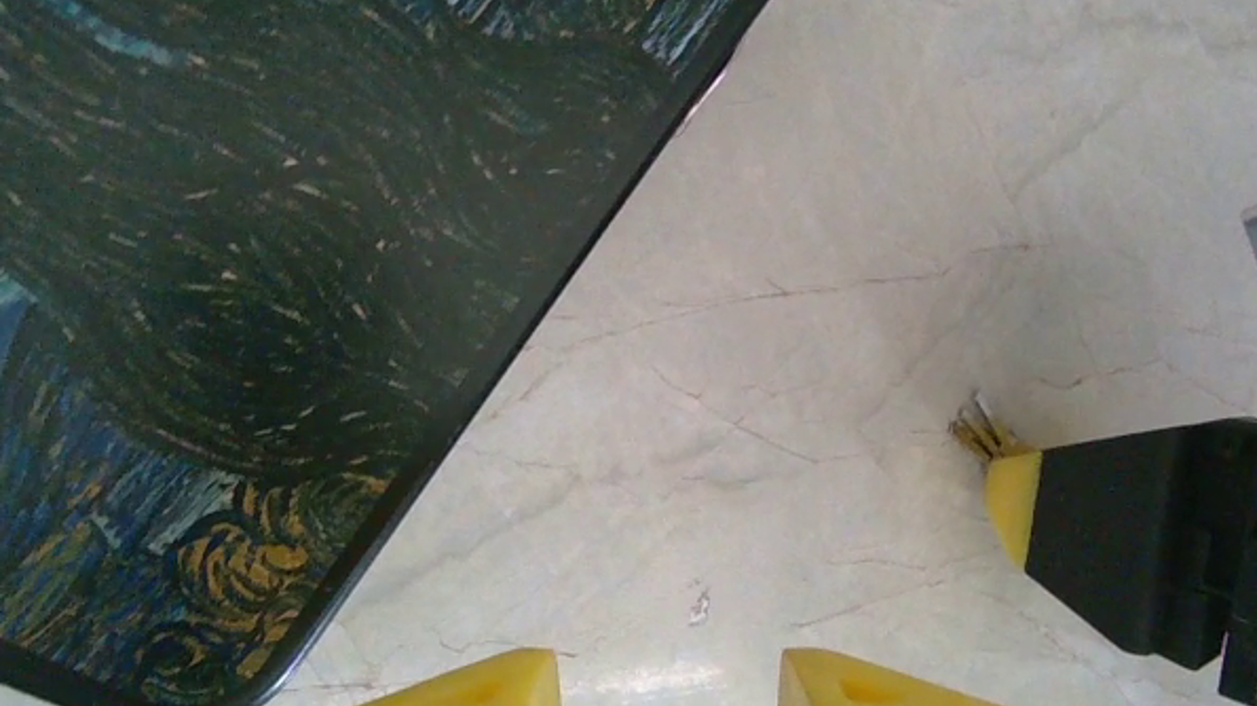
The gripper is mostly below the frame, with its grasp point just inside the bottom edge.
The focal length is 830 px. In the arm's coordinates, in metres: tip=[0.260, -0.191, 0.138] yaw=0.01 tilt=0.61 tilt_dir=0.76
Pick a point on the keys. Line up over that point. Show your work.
Keys: at (977, 428)
Spot straight below the gripper: (440, 501)
Gap right in the picture ≈ 0.172 m
Gap up in the picture ≈ 0.008 m
Picture right, in the arm's axes = (cos(yaw), sin(yaw)) = (cos(0.01), sin(0.01)) = (1.000, 0.010)
Picture up, in the arm's axes = (-sin(yaw), cos(yaw)) = (-0.010, 1.000)
Move = gap right · picture right + gap up · picture up = 0.172 · (1.000, 0.010) + 0.008 · (-0.010, 1.000) = (0.172, 0.010) m
New position = tip + move = (0.260, -0.191) + (0.172, 0.010) = (0.432, -0.181) m
Length of the move = √(0.172² + 0.010²) = 0.172 m
Lined up already (within 0.02 m)? 0.172 ≥ 0.02, so no
